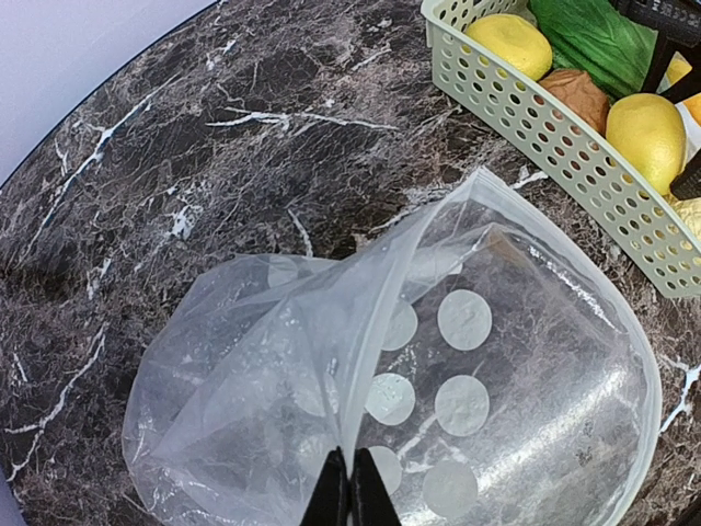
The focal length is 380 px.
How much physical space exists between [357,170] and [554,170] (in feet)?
0.492

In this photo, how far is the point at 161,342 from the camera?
0.896 ft

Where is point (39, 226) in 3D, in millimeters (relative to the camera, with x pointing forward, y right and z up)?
(327, -339, 43)

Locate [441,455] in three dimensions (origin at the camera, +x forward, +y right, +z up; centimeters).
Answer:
(23.0, 6.9, -13.1)

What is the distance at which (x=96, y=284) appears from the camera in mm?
298

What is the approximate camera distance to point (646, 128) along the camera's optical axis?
0.554 feet

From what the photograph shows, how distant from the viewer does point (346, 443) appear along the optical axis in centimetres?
8.3

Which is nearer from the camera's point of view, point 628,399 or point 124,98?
point 628,399

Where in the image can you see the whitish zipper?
(376,310)

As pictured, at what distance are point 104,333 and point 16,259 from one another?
0.609ft

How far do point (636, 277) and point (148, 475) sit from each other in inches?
16.78

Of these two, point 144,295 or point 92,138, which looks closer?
point 144,295

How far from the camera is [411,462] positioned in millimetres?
231

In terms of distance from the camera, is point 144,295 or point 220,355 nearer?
point 220,355

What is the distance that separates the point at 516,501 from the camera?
21.4 centimetres

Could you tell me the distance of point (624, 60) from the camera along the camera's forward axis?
0.206 metres

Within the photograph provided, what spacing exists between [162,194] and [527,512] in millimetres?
393

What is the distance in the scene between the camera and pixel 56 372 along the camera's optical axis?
289 millimetres
